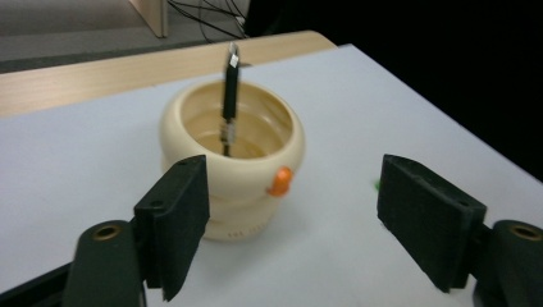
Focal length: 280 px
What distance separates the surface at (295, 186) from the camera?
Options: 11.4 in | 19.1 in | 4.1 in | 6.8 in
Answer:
11.4 in
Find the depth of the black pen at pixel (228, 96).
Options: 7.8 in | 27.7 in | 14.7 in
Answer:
7.8 in
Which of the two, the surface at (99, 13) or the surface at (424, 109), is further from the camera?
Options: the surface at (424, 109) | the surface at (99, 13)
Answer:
the surface at (99, 13)
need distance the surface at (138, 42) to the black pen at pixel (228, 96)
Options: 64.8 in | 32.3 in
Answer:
64.8 in
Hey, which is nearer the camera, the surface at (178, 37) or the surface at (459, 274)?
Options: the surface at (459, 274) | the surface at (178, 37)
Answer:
the surface at (459, 274)
